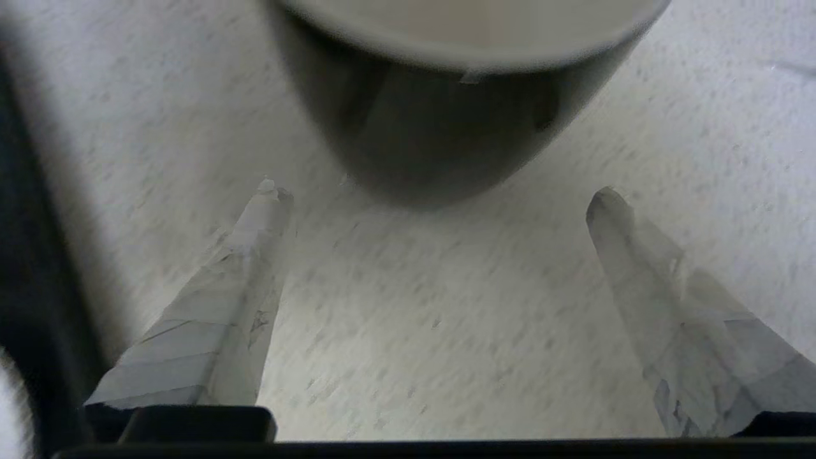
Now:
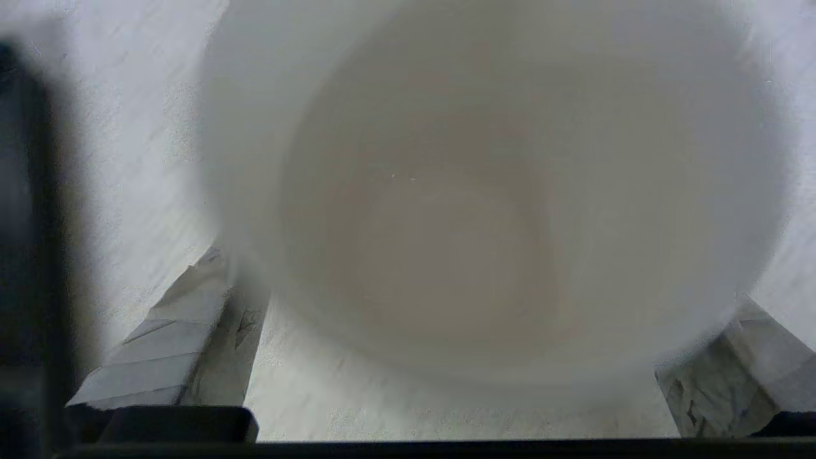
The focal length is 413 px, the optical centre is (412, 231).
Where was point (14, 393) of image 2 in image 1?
[28, 298]
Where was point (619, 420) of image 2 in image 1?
[589, 253]
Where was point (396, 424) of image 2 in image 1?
[402, 283]
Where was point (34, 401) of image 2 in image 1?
[50, 304]
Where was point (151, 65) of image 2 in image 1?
out of view
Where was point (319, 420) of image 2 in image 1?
[332, 287]
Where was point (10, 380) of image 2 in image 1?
[21, 286]
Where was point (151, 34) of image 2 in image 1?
out of view
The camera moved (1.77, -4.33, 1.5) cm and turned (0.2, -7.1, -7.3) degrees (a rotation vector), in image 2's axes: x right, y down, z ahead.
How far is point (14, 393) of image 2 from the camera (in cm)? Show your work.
Same point in image 1: (28, 298)
Lens distortion: small
Corrected for the turn = (28, 298) rotated by (-0.2, 7.1, 7.3) degrees = (109, 251)
Disparity in y = 251 - 393 = -142 px
Pixels from centre = 251 - 231 = 20 px
Depth = (focal length * move down - pixels from centre * move ahead) / disparity = (413 * (-4.33) - 20 * 1.5) / (-142) = (-1788.29 - 30) / (-142) = -1818.29 / (-142) = 12.8 cm
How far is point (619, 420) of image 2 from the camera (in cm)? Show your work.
Same point in image 1: (589, 253)
Lens distortion: small
Corrected for the turn = (589, 253) rotated by (-0.2, 7.1, 7.3) degrees = (649, 283)
Disparity in y = 283 - 420 = -137 px
Pixels from centre = 283 - 231 = 52 px
Depth = (focal length * move down - pixels from centre * move ahead) / disparity = (413 * (-4.33) - 52 * 1.5) / (-137) = (-1788.29 - 78) / (-137) = -1866.29 / (-137) = 13.6 cm
